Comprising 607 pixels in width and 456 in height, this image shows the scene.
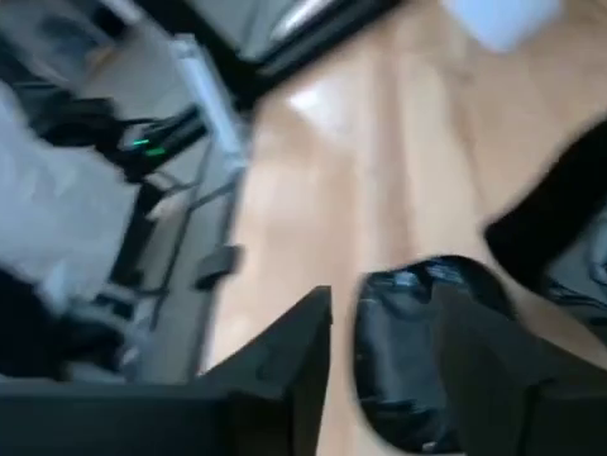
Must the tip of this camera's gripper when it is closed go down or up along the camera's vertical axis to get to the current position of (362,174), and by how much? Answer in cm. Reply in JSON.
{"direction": "up", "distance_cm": 5.5}

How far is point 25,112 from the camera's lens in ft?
1.659

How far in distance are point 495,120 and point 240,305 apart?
20.0 cm

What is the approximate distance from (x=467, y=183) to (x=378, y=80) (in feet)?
0.451

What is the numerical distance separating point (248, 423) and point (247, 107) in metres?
0.438

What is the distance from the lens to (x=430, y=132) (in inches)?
9.87

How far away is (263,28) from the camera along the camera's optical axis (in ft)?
1.554

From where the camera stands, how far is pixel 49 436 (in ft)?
0.125

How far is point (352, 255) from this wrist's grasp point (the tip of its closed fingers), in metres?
0.137

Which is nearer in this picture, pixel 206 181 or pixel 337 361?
pixel 337 361

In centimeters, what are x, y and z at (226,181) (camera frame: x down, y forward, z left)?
(-4.4, 39.7, 7.1)

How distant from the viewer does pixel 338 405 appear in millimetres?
201

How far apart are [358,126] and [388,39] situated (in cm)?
8.9

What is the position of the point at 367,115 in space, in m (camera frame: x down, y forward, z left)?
(-0.083, 0.302, -0.048)

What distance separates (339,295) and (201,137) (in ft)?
1.092

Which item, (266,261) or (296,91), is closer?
(266,261)

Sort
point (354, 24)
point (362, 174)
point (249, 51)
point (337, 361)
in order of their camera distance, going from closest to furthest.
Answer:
point (337, 361)
point (362, 174)
point (354, 24)
point (249, 51)

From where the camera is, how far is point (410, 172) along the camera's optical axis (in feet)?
0.805

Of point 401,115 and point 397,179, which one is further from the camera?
point 401,115

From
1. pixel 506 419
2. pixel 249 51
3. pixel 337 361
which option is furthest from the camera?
pixel 249 51

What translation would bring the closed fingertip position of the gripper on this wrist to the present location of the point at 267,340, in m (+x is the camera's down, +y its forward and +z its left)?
(0.001, -0.034, 0.026)

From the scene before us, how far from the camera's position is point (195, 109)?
502mm

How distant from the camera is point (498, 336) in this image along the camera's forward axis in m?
0.071

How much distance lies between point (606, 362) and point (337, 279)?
0.139 m

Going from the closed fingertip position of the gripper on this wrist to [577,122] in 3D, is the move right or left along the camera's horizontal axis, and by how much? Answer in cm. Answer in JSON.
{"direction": "right", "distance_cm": 11.3}

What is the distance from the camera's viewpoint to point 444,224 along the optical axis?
21.2 cm

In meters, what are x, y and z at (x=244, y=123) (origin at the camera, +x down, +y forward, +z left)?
(-0.108, 0.434, 0.060)
